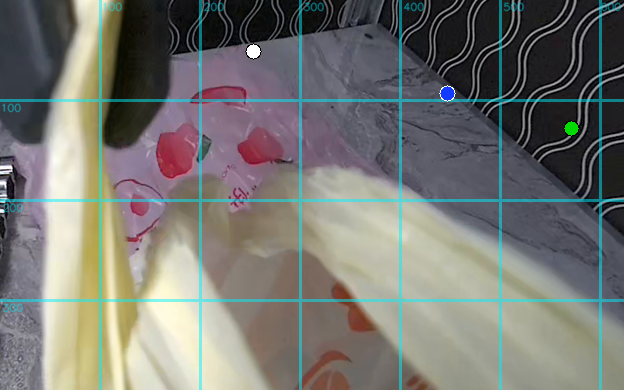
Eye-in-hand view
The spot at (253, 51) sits 28 in from the camera.
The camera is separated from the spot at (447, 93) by 29 in.
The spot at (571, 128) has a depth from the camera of 27 in.
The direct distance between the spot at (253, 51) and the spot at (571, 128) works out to 14 in.
